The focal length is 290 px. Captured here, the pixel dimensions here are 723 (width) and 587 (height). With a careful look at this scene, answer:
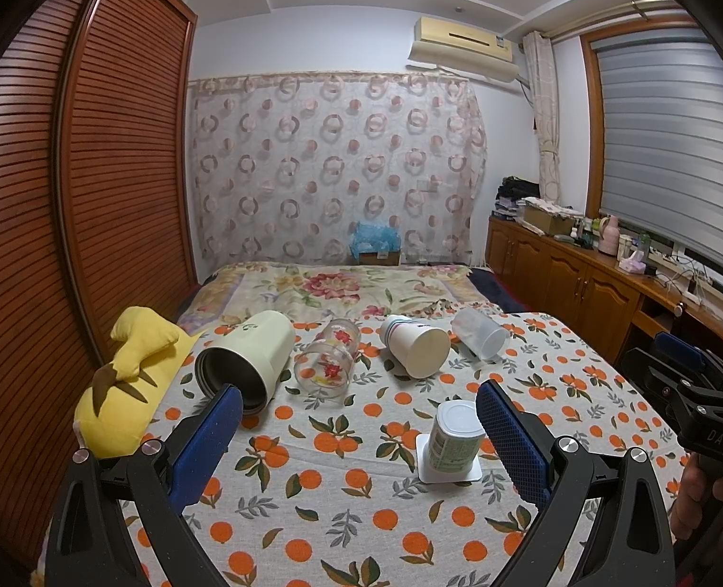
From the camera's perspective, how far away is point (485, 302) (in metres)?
1.23

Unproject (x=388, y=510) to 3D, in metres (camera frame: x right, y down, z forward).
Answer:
(0.023, 0.183, 0.196)

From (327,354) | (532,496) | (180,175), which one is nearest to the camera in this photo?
(532,496)

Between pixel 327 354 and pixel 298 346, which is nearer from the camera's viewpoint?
pixel 327 354

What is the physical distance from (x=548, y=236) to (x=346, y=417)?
1867 millimetres

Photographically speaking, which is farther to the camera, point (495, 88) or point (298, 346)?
point (495, 88)

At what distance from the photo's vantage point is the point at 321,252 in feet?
7.49

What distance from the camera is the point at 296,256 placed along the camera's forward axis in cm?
226.9

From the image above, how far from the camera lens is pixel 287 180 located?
2036 mm

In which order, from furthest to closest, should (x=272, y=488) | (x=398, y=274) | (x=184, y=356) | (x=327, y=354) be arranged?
(x=398, y=274) > (x=184, y=356) > (x=327, y=354) > (x=272, y=488)

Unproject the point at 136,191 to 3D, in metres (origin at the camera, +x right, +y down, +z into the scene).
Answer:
(-0.792, -0.369, 0.756)

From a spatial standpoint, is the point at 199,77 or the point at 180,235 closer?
the point at 180,235

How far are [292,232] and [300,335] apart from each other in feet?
6.14

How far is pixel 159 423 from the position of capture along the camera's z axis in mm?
255

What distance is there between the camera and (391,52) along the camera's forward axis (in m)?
1.70

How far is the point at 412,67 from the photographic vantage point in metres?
1.76

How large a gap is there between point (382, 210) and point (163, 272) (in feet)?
5.42

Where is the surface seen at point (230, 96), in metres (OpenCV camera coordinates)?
(-1.000, -1.524, 1.697)

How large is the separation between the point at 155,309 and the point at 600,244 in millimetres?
2350

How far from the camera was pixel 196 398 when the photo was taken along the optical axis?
306mm

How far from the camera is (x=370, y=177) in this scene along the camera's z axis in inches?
82.65

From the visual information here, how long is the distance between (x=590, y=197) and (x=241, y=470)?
2327mm

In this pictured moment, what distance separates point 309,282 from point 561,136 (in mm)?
2213
